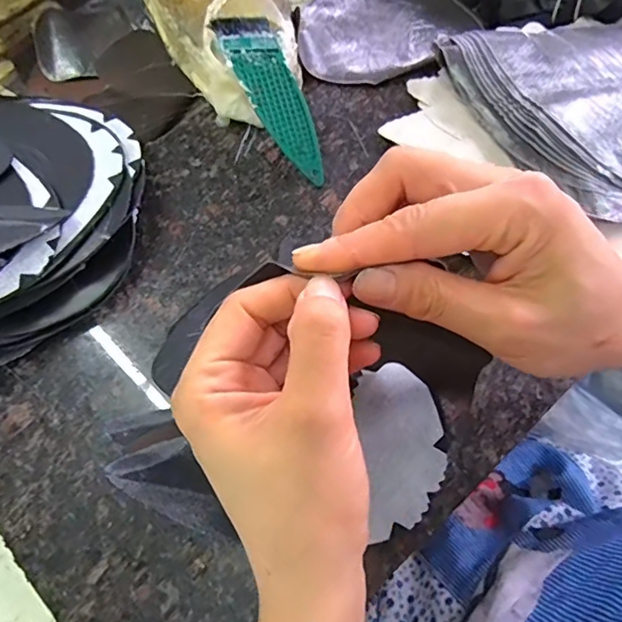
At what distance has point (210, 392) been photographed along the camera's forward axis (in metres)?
0.188

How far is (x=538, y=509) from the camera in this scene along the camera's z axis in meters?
0.408

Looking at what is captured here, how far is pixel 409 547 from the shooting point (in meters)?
0.318

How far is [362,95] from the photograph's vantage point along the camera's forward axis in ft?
1.454

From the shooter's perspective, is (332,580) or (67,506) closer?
(332,580)

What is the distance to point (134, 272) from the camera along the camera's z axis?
1.268ft

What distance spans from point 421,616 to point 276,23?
0.466 meters

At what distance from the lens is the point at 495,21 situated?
1.553ft

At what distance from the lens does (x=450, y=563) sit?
40.2cm

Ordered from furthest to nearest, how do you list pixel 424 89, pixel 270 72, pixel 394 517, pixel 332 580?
pixel 424 89, pixel 270 72, pixel 394 517, pixel 332 580

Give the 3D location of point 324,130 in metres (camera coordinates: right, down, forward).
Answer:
(0.011, -0.149, 0.430)

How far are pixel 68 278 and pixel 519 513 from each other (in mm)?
383

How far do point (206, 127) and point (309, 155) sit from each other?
0.313 feet

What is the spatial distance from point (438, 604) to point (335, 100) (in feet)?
1.321

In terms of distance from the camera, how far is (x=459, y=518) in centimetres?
44.0

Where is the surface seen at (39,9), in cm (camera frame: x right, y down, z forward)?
(-24.9, -27.6, 47.6)

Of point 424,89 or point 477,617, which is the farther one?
point 424,89

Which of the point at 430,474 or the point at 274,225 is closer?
the point at 430,474

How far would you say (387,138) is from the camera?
16.57 inches

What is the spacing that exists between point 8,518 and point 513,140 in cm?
42.8

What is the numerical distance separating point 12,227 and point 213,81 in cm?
18.7

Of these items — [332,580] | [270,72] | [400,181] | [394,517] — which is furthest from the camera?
[270,72]

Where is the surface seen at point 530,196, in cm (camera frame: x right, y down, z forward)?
(7.7, -4.0, 18.2)
